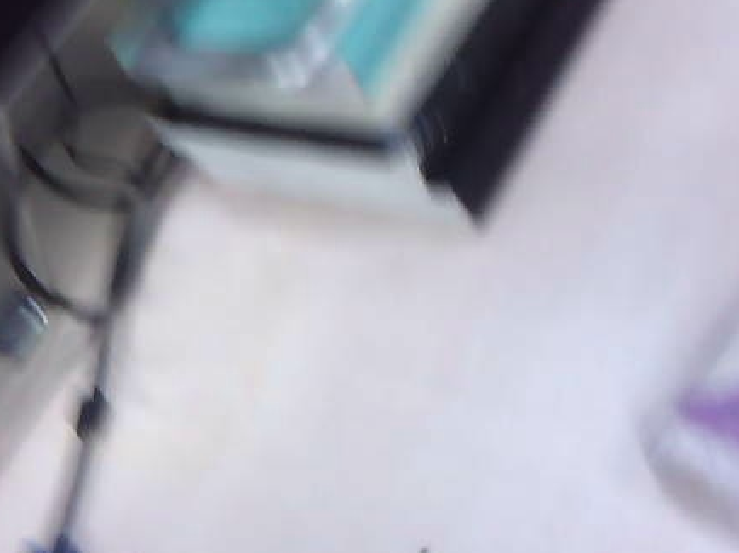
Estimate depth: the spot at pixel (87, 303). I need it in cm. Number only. 47.1
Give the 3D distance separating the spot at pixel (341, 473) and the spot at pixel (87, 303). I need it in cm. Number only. 22.3
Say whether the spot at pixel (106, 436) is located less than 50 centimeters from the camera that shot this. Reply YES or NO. YES
